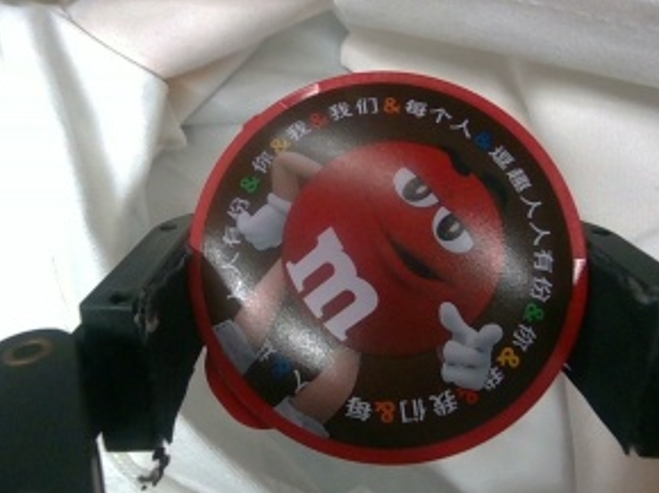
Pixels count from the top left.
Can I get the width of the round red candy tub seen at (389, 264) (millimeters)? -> 66 millimeters.
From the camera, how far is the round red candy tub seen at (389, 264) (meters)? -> 0.08 meters.
